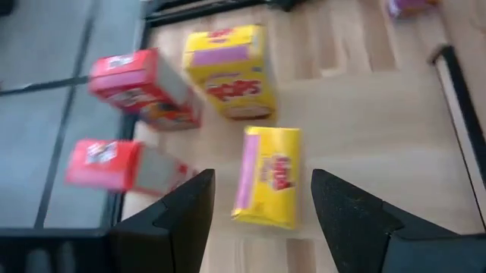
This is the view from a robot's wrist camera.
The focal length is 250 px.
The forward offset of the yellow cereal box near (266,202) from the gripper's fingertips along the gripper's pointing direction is five centimetres.
